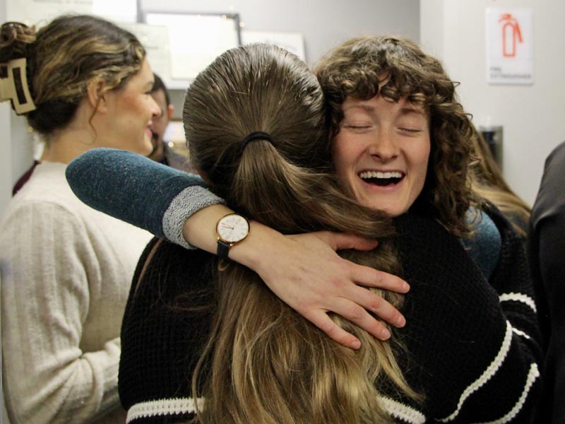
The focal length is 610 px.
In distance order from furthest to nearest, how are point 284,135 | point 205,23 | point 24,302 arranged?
1. point 205,23
2. point 24,302
3. point 284,135

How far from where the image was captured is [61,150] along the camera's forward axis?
149 cm

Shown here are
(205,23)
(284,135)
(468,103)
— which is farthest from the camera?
(205,23)

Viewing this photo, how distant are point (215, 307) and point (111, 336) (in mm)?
602

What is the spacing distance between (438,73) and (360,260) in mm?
357

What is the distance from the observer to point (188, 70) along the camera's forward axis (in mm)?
2789

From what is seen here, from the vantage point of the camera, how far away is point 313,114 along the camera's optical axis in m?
0.89

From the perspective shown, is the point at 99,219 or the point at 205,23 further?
the point at 205,23

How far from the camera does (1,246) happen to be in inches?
50.4

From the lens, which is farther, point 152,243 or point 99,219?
point 99,219

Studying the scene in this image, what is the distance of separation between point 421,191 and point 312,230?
296 mm

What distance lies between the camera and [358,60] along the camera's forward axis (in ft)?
3.31

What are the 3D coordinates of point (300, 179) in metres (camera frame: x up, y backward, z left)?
(0.05, -0.85, -0.03)

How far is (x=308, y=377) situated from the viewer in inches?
31.8

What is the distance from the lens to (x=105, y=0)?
8.77 ft

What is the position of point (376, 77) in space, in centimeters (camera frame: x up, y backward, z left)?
(21, -96, -15)

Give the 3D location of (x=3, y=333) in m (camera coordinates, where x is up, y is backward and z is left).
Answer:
(-0.25, -1.26, 0.58)

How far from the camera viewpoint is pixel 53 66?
4.69 feet

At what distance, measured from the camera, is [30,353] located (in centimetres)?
124

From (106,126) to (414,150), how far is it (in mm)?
853

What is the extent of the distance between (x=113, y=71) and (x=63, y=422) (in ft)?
2.68

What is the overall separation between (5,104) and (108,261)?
458 millimetres

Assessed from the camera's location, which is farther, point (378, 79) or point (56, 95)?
point (56, 95)
